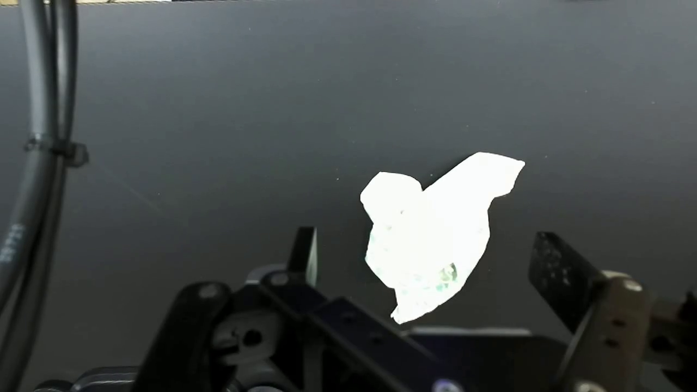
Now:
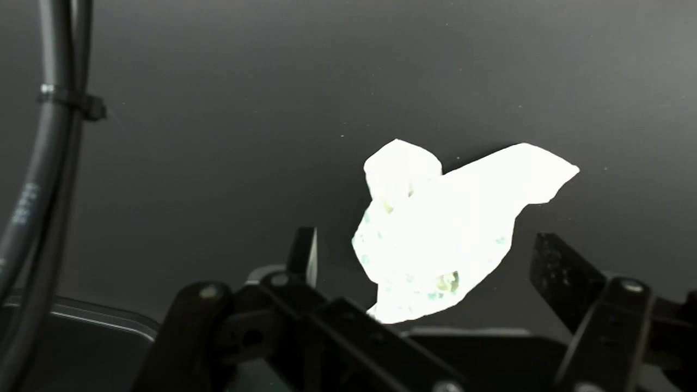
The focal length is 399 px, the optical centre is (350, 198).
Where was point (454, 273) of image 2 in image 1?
[451, 265]
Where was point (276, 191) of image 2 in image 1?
[296, 235]
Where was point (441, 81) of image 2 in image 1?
[404, 121]
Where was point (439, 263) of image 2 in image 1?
[437, 260]
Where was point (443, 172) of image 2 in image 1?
[423, 188]
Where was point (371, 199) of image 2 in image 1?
[372, 223]
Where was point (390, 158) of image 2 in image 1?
[379, 187]
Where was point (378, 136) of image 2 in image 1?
[366, 173]
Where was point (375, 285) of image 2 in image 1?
[393, 290]
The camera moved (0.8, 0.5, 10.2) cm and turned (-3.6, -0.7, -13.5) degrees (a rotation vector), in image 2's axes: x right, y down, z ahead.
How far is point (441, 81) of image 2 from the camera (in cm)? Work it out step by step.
Same point in image 1: (404, 121)
Lens distortion: small
Without the rotation = (404, 121) rotated by (3.6, 0.7, 13.5) degrees = (429, 110)
Parallax in y = 110 - 81 = 29 px
Pixels from centre = 110 - 198 = -88 px
Depth = (focal length × move down - pixels from centre × move ahead) / parallax = (399 × 0.5 - (-88) × 10.2) / 29 = (199.5 - (-897.6)) / 29 = 1097.1 / 29 = 37.8 cm
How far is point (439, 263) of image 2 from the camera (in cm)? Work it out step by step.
Same point in image 1: (437, 260)
Lens distortion: small
Without the rotation = (437, 260) rotated by (3.6, 0.7, 13.5) degrees = (427, 254)
Parallax in x = 427 - 439 = -12 px
Pixels from centre = 427 - 350 = 77 px
Depth = (focal length × move right - pixels from centre × move ahead) / parallax = (399 × 0.8 - 77 × 10.2) / (-12) = (319.2 - 785.4) / (-12) = -466.2 / (-12) = 38.9 cm
